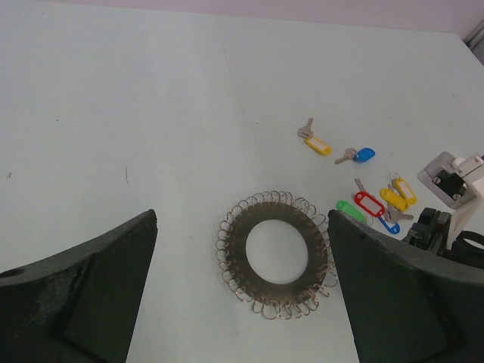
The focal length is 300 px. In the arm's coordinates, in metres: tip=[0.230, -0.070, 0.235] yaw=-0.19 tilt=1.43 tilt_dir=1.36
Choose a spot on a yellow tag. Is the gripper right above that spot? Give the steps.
Yellow tag: pixel (314, 143)
Where the gripper would land: (207, 299)
Error right in the image ≈ 0.160 m
Error up in the image ≈ 0.245 m
Image right, in the arm's axes = (cos(yaw), sin(yaw)) = (cos(-0.19), sin(-0.19)) = (0.982, -0.189)
Image up, in the arm's axes = (-sin(yaw), cos(yaw)) = (0.189, 0.982)
Move = error right × image right + error up × image up = 0.160 × (0.982, -0.189) + 0.245 × (0.189, 0.982) = (0.203, 0.210) m
New position = tip + move = (0.230, -0.070) + (0.203, 0.210) = (0.433, 0.140) m
Distance to move = √(0.203² + 0.210²) = 0.292 m
Lined up (within 0.02 m)? 0.292 ≥ 0.02, so no
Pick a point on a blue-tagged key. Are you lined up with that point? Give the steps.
Blue-tagged key: pixel (365, 154)
Where the gripper would land: (207, 299)
Error right in the image ≈ 0.247 m
Error up in the image ≈ 0.233 m
Image right, in the arm's axes = (cos(yaw), sin(yaw)) = (cos(-0.19), sin(-0.19)) = (0.982, -0.189)
Image up, in the arm's axes = (-sin(yaw), cos(yaw)) = (0.189, 0.982)
Move = error right × image right + error up × image up = 0.247 × (0.982, -0.189) + 0.233 × (0.189, 0.982) = (0.287, 0.182) m
New position = tip + move = (0.230, -0.070) + (0.287, 0.182) = (0.517, 0.112) m
Distance to move = √(0.287² + 0.182²) = 0.340 m
Lined up (within 0.02 m)? 0.340 ≥ 0.02, so no
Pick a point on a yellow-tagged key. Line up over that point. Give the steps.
Yellow-tagged key: pixel (390, 197)
Where the gripper would land: (207, 299)
Error right in the image ≈ 0.277 m
Error up in the image ≈ 0.159 m
Image right, in the arm's axes = (cos(yaw), sin(yaw)) = (cos(-0.19), sin(-0.19)) = (0.982, -0.189)
Image up, in the arm's axes = (-sin(yaw), cos(yaw)) = (0.189, 0.982)
Move = error right × image right + error up × image up = 0.277 × (0.982, -0.189) + 0.159 × (0.189, 0.982) = (0.302, 0.104) m
New position = tip + move = (0.230, -0.070) + (0.302, 0.104) = (0.532, 0.034) m
Distance to move = √(0.302² + 0.104²) = 0.319 m
Already lined up (within 0.02 m)? 0.319 ≥ 0.02, so no
